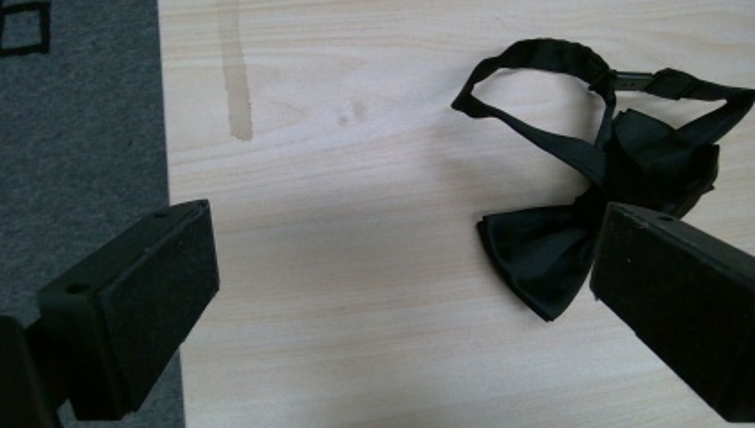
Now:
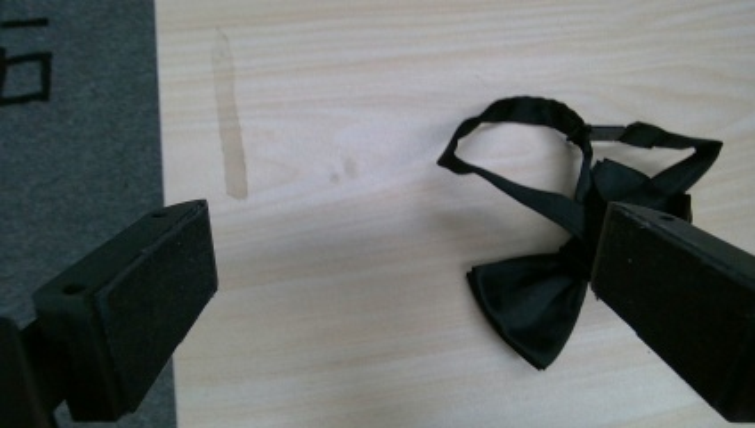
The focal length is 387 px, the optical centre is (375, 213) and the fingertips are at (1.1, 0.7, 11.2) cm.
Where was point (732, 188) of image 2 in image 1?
out of view
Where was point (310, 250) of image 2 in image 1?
[316, 195]
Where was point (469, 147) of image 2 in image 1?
[485, 92]
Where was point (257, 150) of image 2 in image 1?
[262, 90]
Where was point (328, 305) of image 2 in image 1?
[333, 251]
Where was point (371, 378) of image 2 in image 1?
[375, 325]
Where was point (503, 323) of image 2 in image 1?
[512, 274]
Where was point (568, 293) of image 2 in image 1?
[582, 245]
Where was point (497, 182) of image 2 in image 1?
[516, 126]
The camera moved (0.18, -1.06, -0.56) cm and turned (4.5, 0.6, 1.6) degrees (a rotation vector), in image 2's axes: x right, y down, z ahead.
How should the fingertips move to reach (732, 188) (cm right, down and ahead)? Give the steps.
In image 1: out of view, so can't triangulate
Depth: about 19.2 cm
Right of the camera: about 17.9 cm
Down from the camera: about -1.3 cm
Offset = (right, down, depth) - fingertips = (17.9, -1.3, 19.2) - (1.1, 0.7, 11.2) = (16.8, -2.0, 8.0) cm
Between the fingers? no
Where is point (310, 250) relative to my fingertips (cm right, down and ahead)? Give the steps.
In image 1: (316, 195)
Lens distortion: small
Without the rotation = (316, 195) rotated by (-4.5, -0.6, -1.6) degrees = (312, 227)
Parallax in y = 227 - 250 = -23 px
Pixels from centre = 227 - 213 = 14 px
Depth = (focal length * move down - pixels from centre * move ahead) / parallax = (387 * (-1.06) - 14 * (-0.56)) / (-23) = (-410.22 - (-7.84)) / (-23) = -402.38 / (-23) = 17.5 cm
Right of the camera = (x - centre x) * depth / focal length = (310 - 375) * 17.5 / 387 = -2.9 cm
Down from the camera = (y - centre y) * depth / focal length = (250 - 213) * 17.5 / 387 = 1.7 cm
Offset = (right, down, depth) - fingertips = (-2.9, 1.7, 17.5) - (1.1, 0.7, 11.2) = (-4.0, 1.0, 6.3) cm
Between the fingers? no
